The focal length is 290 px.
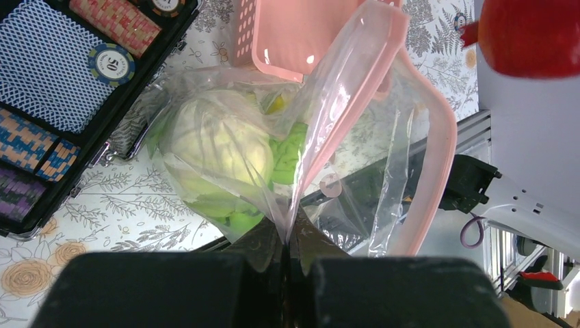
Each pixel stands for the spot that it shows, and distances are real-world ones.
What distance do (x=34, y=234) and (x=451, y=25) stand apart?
0.73 metres

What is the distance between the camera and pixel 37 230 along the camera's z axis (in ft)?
0.89

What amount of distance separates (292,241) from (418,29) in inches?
22.69

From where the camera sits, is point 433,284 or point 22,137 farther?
point 22,137

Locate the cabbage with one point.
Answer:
(219,141)

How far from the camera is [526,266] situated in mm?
962

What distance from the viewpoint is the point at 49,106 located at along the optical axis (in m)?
0.27

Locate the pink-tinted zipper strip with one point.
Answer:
(437, 137)

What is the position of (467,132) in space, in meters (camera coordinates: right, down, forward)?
(0.402, -0.080, 0.667)

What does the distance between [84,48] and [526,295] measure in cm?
206.4

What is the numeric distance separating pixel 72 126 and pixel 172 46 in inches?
4.88

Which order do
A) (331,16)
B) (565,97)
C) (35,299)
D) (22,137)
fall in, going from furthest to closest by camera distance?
(565,97), (331,16), (35,299), (22,137)

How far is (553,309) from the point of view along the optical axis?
3.757 ft

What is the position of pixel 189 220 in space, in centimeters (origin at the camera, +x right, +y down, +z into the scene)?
(-13.1, 6.8, 37.7)

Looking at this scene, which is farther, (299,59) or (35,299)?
(299,59)

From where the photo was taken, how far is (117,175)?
32.8cm

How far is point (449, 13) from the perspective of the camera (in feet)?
1.89

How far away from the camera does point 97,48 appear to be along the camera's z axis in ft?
0.91

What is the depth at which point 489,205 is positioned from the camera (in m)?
0.43
